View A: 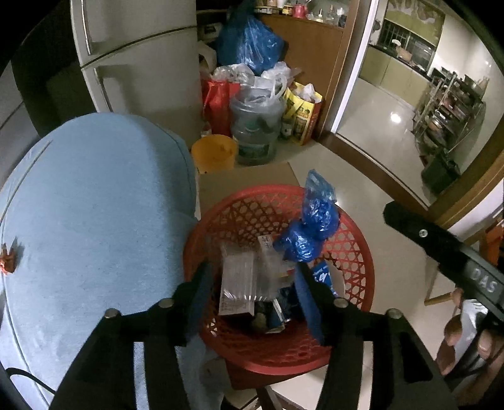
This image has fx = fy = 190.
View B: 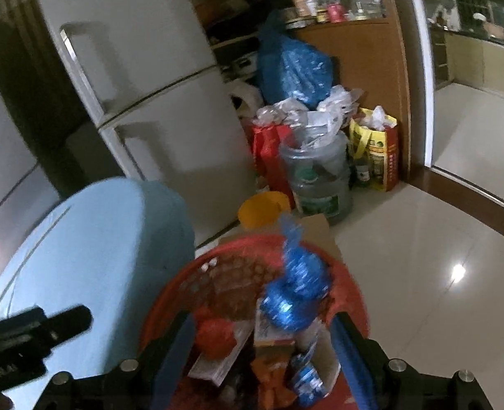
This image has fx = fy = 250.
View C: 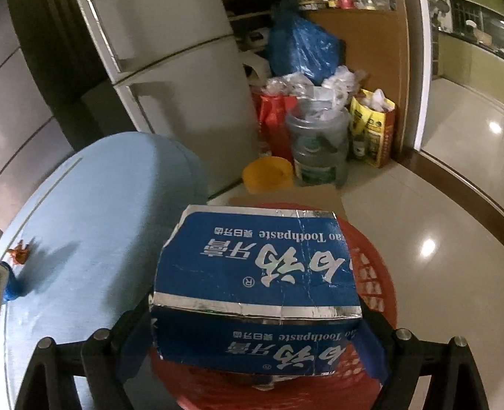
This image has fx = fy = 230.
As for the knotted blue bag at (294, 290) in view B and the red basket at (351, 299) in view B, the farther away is the knotted blue bag.
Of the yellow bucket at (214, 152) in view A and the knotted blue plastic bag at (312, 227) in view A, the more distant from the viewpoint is the yellow bucket.
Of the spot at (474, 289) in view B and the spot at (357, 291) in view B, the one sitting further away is the spot at (474, 289) in view B.
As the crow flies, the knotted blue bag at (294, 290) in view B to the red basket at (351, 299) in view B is 0.061 m.
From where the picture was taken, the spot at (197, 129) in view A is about 0.980 m away.
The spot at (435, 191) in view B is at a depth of 1.003 m.
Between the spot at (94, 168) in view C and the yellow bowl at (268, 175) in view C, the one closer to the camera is the spot at (94, 168) in view C.
